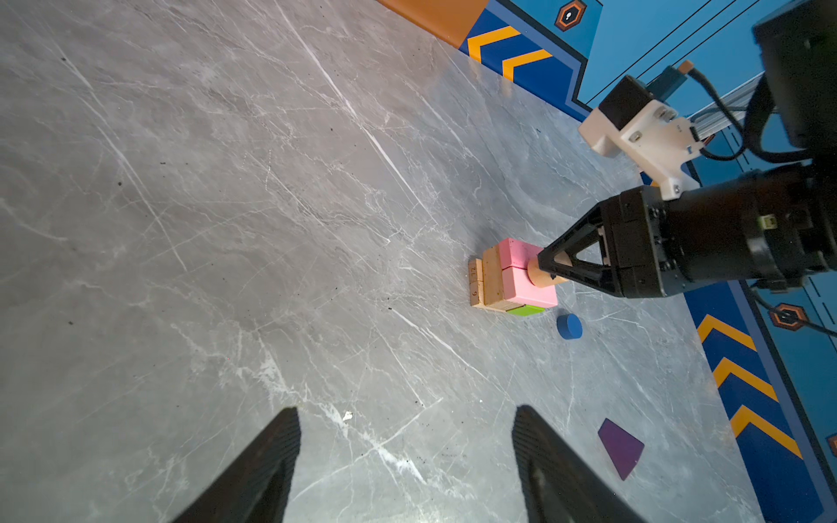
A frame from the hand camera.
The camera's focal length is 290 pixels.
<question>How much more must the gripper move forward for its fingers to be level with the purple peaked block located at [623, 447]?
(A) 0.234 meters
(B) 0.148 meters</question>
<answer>(B) 0.148 meters</answer>
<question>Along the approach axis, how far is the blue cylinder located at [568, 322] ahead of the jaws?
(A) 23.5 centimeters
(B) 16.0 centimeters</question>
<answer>(A) 23.5 centimeters</answer>
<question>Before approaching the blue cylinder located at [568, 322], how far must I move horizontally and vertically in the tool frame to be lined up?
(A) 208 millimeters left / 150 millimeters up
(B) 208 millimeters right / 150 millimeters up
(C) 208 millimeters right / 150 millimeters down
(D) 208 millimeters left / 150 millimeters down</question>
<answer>(C) 208 millimeters right / 150 millimeters down</answer>
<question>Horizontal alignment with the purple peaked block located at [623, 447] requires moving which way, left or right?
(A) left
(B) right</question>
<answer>(B) right</answer>
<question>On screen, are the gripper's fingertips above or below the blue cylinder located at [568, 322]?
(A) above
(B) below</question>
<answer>(B) below</answer>
